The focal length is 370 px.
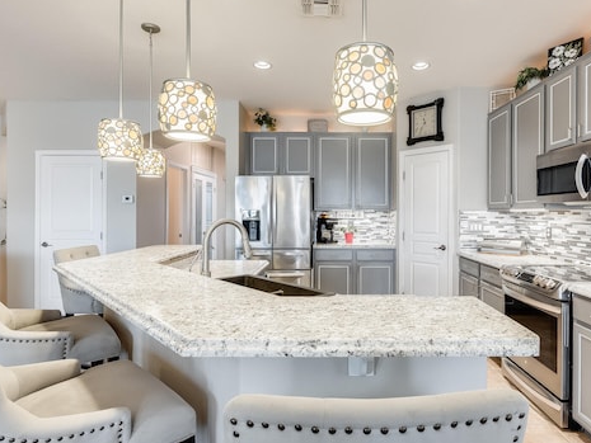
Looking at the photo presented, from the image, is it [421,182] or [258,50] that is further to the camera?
[421,182]

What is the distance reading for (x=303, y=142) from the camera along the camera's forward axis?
4.78 m

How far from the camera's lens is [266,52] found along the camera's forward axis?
3160 mm

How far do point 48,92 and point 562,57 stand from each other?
502 cm

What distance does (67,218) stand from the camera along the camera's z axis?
4.83m

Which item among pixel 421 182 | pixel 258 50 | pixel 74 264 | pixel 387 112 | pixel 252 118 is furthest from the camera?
pixel 252 118

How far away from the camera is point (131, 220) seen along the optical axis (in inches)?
186

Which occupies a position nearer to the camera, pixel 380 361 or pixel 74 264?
pixel 380 361

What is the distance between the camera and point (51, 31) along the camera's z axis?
2.95 metres

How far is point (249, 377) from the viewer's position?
106 centimetres

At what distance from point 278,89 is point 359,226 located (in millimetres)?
2076

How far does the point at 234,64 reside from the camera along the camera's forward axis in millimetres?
3426

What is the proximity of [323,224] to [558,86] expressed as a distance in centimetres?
313

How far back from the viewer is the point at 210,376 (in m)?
1.19

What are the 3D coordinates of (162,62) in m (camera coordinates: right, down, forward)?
(-1.17, -1.42, 3.45)

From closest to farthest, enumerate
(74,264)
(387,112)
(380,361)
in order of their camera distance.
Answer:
(380,361), (387,112), (74,264)

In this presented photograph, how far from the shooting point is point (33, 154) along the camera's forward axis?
4.79 metres

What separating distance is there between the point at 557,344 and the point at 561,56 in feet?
6.88

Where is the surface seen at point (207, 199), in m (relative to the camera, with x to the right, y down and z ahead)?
(-1.66, -0.43, 7.51)

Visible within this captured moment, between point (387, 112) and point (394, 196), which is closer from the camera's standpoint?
point (387, 112)

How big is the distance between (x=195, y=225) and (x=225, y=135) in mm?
2656

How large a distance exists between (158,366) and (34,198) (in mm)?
4257

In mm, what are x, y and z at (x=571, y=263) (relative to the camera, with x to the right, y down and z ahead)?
(2209, 336, 2783)
